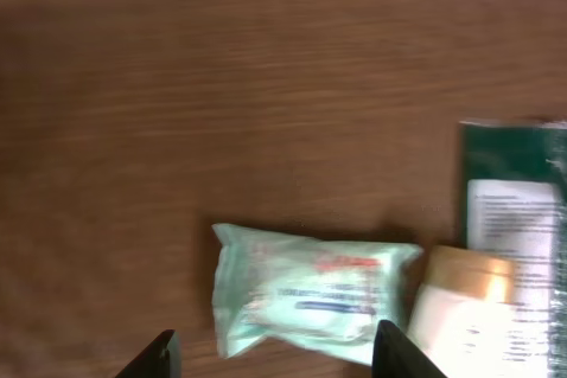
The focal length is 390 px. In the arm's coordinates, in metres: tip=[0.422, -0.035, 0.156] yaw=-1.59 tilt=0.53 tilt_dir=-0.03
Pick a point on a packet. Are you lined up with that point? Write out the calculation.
Packet: pixel (307, 290)
Where the gripper would land: (264, 288)
Error right in the picture ≈ 0.026 m
Error up in the picture ≈ -0.002 m
Picture right, in the arm's axes = (cos(yaw), sin(yaw)) = (cos(-1.59), sin(-1.59)) = (-0.019, -1.000)
Picture up, in the arm's axes = (-sin(yaw), cos(yaw)) = (1.000, -0.019)
Move = error right × picture right + error up × picture up = 0.026 × (-0.019, -1.000) + (-0.002) × (1.000, -0.019) = (-0.002, -0.026) m
New position = tip + move = (0.422, -0.035) + (-0.002, -0.026) = (0.420, -0.061) m
Length of the move = √((-0.002)² + (-0.026)²) = 0.026 m
Lined up (within 0.02 m)? 0.026 ≥ 0.02, so no
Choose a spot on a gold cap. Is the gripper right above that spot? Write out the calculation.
Gold cap: pixel (465, 271)
Where the gripper would land: (264, 288)
Error right in the picture ≈ 0.116 m
Error up in the picture ≈ 0.011 m
Picture right, in the arm's axes = (cos(yaw), sin(yaw)) = (cos(-1.59), sin(-1.59)) = (-0.019, -1.000)
Picture up, in the arm's axes = (-sin(yaw), cos(yaw)) = (1.000, -0.019)
Move = error right × picture right + error up × picture up = 0.116 × (-0.019, -1.000) + 0.011 × (1.000, -0.019) = (0.009, -0.116) m
New position = tip + move = (0.422, -0.035) + (0.009, -0.116) = (0.431, -0.151) m
Length of the move = √(0.009² + (-0.116)²) = 0.116 m
Lined up (within 0.02 m)? 0.116 ≥ 0.02, so no
